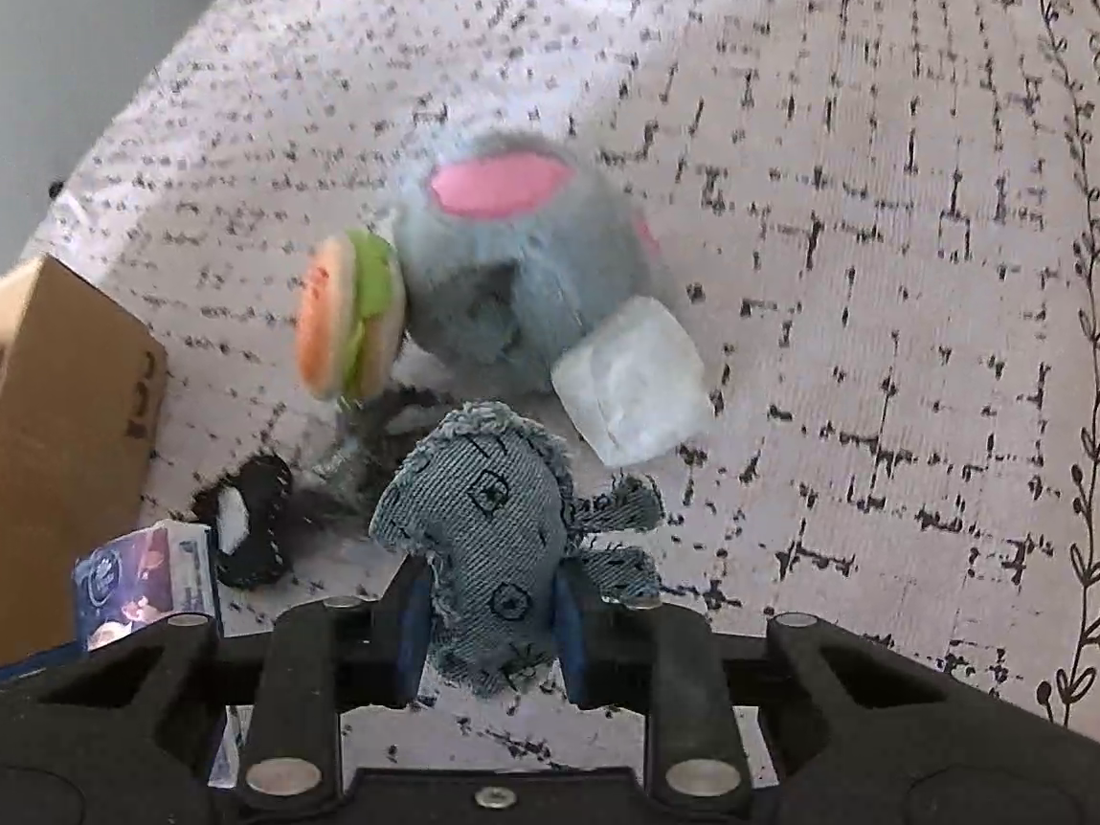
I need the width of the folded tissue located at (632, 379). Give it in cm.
4.4 centimeters
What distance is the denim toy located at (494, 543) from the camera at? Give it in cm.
13.0 centimeters
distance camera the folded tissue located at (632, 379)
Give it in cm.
20.8 centimeters
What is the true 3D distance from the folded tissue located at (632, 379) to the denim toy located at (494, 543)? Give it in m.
0.093 meters
